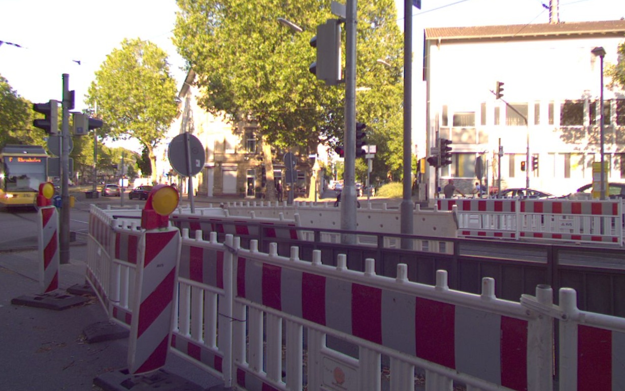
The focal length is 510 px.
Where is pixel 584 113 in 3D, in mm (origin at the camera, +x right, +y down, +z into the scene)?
(19498, -5682, 35879)

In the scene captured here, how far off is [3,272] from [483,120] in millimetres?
40403

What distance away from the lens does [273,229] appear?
527cm

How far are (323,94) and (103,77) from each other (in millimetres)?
34459

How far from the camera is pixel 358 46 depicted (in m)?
4.96

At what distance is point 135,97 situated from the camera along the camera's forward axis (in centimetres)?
5678

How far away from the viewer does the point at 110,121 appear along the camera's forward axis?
59596 mm

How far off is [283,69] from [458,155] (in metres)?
14.8

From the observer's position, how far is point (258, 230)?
5432mm

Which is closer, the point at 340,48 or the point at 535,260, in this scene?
the point at 340,48

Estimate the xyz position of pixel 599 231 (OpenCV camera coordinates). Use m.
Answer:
(7.04, 0.84, 12.40)

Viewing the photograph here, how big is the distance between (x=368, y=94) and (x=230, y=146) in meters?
17.6

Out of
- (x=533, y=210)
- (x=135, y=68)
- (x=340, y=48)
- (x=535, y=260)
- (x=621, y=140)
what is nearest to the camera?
(x=340, y=48)

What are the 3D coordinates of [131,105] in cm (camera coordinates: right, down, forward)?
(-2176, -1052, 6074)

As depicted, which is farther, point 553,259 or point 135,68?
point 135,68

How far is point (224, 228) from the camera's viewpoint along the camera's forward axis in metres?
5.75

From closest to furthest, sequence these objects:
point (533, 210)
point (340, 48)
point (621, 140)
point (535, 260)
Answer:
point (340, 48), point (535, 260), point (533, 210), point (621, 140)

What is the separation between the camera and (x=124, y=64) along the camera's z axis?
59.9m

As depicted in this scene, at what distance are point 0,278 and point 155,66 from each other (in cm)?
5860

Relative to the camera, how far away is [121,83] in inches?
2288

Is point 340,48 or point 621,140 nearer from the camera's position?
point 340,48

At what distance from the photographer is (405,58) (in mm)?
4402

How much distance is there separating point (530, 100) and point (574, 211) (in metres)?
28.2
